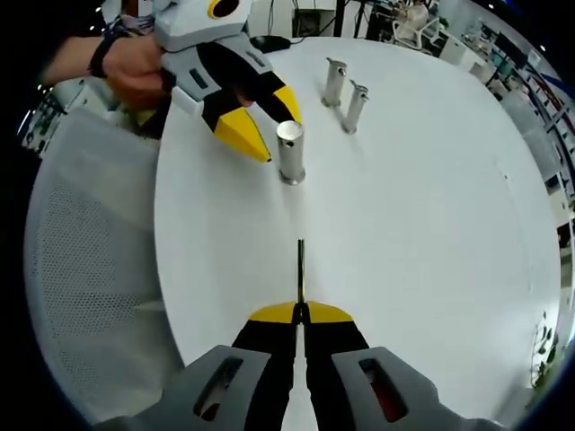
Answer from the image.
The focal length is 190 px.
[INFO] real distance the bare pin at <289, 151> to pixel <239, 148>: 37 mm.
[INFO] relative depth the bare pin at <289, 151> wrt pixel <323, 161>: -57 mm.
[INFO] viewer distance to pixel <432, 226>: 169 mm.
